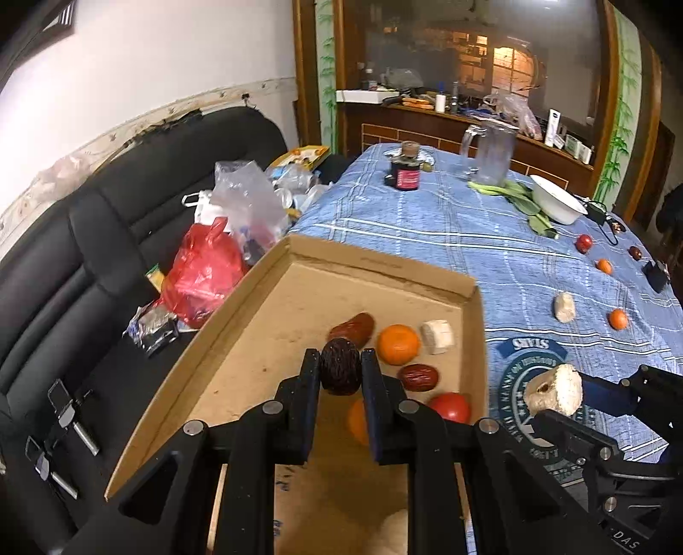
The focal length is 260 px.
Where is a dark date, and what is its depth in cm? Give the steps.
Position in the image: (340, 359)
Edges: (340, 337), (340, 395)
Size in the image = 395 - 337 = 58 px
Actual size ≈ 2.7 cm
Depth = focal length * actual size / size in the image = 260 * 2.7 / 58 = 12.1 cm
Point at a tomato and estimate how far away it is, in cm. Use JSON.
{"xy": [451, 405], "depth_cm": 15.6}
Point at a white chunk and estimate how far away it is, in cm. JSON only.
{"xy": [437, 334], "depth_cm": 19.9}
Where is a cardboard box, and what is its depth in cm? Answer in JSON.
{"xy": [309, 284], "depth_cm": 27.1}
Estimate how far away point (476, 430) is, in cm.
6.4
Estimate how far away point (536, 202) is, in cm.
40.7
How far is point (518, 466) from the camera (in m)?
0.047
